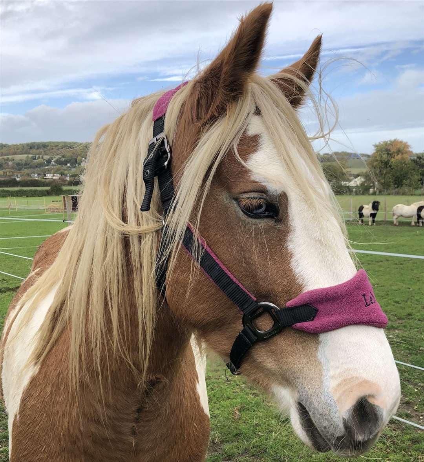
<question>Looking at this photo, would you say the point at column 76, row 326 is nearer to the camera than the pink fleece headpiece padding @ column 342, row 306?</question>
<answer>no</answer>
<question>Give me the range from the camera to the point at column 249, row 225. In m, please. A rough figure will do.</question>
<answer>approx. 0.94 m</answer>
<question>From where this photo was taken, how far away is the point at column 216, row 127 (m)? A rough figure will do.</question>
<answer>approx. 0.99 m</answer>
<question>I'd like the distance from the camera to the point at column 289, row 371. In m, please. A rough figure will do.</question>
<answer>approx. 0.93 m</answer>
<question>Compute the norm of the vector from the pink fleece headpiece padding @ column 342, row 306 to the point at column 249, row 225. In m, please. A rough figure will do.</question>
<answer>approx. 0.20 m</answer>
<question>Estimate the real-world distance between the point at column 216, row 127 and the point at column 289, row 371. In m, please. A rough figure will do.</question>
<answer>approx. 0.43 m</answer>
